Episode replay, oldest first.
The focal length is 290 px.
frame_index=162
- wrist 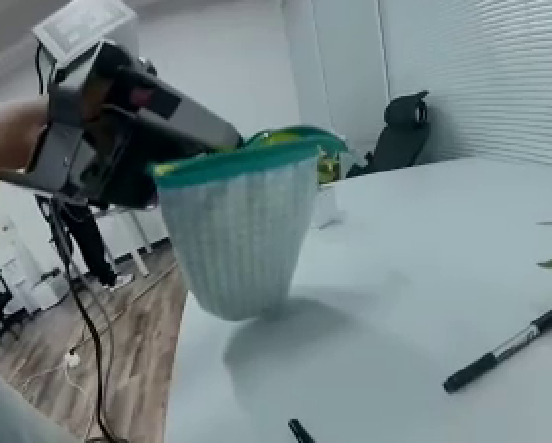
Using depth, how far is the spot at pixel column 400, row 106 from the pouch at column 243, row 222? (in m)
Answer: ~1.339 metres
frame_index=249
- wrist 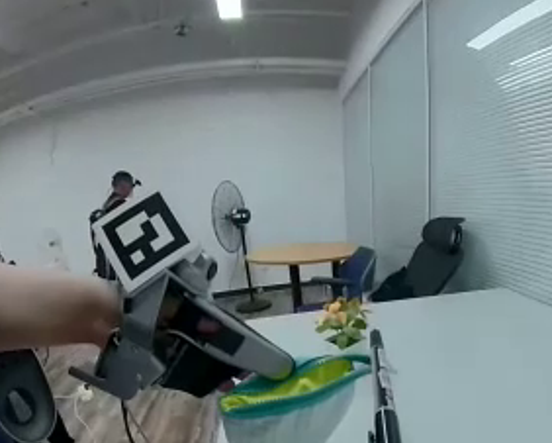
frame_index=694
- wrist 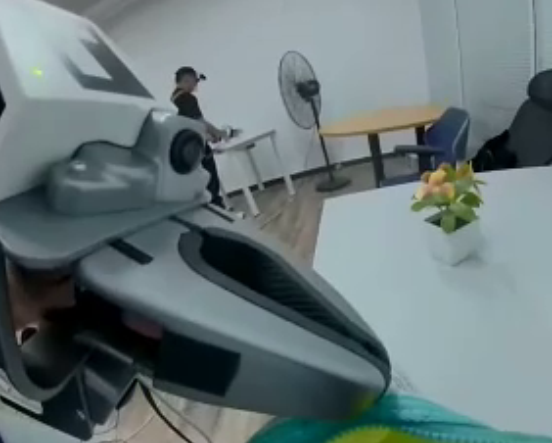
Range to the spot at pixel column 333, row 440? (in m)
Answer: ~0.084 metres
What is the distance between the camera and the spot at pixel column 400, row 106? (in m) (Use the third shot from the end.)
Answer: ~1.330 metres
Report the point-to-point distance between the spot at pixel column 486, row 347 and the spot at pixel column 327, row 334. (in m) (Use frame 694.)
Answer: ~0.279 metres
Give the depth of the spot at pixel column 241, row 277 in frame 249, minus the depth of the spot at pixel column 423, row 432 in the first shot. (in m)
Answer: 3.537 metres
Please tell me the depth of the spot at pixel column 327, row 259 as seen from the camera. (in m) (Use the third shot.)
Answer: ~0.555 metres
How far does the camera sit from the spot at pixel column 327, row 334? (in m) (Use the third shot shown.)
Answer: ~0.096 metres
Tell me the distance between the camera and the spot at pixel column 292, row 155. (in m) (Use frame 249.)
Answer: ~3.698 metres
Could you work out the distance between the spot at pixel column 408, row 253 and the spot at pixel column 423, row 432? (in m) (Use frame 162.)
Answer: ~0.274 metres
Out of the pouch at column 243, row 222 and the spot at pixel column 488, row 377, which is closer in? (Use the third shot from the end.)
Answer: the spot at pixel column 488, row 377
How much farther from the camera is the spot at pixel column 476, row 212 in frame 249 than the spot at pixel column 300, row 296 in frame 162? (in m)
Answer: 0.793 metres
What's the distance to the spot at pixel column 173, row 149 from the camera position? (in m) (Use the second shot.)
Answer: ~3.743 metres
